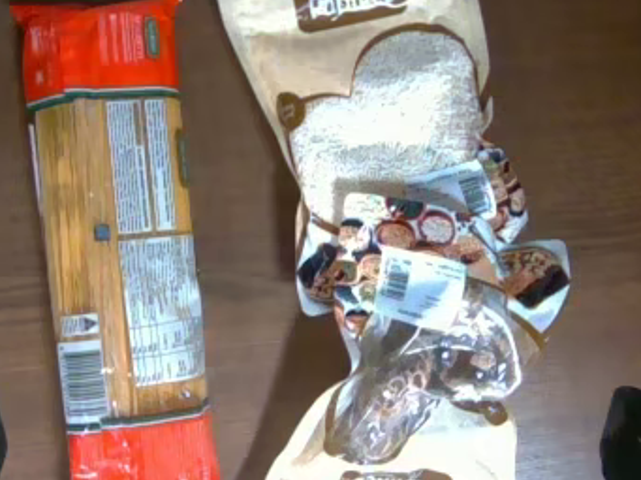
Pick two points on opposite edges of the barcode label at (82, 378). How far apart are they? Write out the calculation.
Actual span: about 4.2 cm
Edges: (78, 343), (88, 421)
Apparent span = sqrt((88 - 78)^2 + (421 - 343)^2) = 79 px
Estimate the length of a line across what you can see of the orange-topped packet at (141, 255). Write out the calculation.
Actual span: about 8.0 cm
Edges: (48, 263), (192, 251)
Apparent span = sqrt((192 - 48)^2 + (263 - 251)^2) = 144 px
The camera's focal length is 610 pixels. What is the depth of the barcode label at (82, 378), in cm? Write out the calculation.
Depth = focal length * actual span / apparent span = 610 * 4.2 / 79 = 32.4 cm
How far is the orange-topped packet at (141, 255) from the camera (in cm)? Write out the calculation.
Depth = focal length * actual span / apparent span = 610 * 8.0 / 144 = 33.9 cm
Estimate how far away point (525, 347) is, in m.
0.354
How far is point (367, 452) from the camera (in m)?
0.346
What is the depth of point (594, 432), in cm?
39.8
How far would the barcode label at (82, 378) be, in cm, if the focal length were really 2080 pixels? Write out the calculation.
Depth = focal length * actual span / apparent span = 2080 * 4.2 / 79 = 110.6 cm
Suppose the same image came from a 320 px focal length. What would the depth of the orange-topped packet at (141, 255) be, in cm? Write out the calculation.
Depth = focal length * actual span / apparent span = 320 * 8.0 / 144 = 17.8 cm
